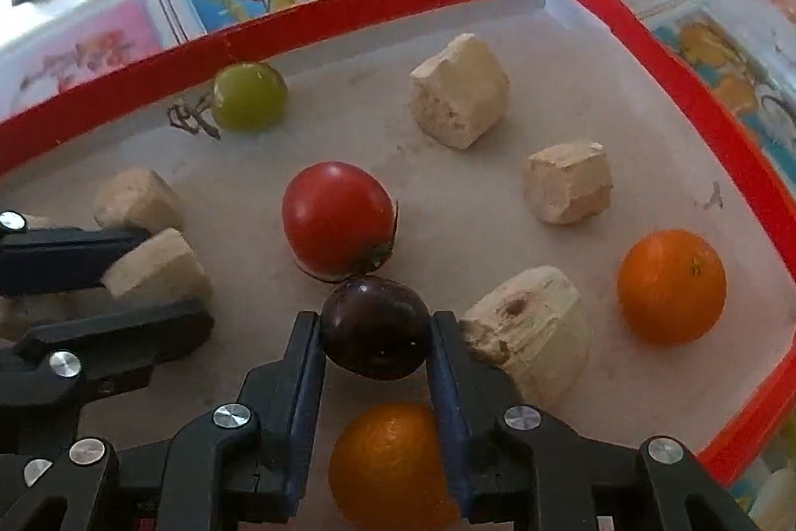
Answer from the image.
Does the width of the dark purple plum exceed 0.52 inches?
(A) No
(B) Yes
B
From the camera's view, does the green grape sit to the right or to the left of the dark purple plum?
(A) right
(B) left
B
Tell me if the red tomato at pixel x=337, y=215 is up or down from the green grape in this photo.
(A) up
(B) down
B
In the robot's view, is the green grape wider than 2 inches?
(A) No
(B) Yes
A
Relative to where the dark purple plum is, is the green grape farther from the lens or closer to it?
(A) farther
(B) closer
A
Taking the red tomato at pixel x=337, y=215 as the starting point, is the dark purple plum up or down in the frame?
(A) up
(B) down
B
